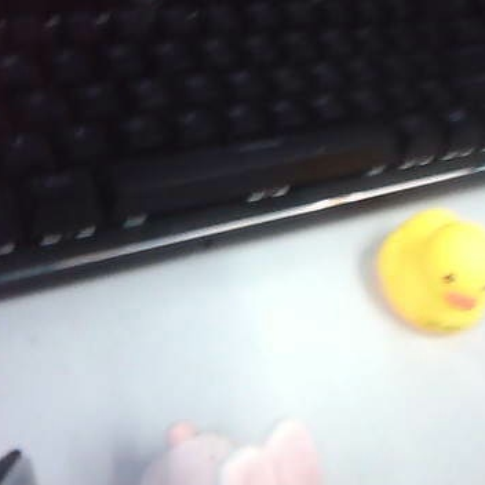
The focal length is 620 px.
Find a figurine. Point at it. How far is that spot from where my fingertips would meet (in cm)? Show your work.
Where the fingertips would meet: at (267, 461), depth: about 9.5 cm
Figurine: at (441, 261), depth: about 21.8 cm
Forward = object depth - fingertip depth = 21.8 - 9.5 = 12.3 cm
Right of the fingertips: about 4.9 cm
Down from the fingertips: about -2.0 cm
Total distance = sqrt(forward^2 + right^2 + down^2) = sqrt(12.3^2 + 4.9^2 + (-2.0)^2) = 13.4 cm
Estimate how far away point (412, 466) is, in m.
0.199
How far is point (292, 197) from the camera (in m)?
0.239
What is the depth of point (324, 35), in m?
0.286
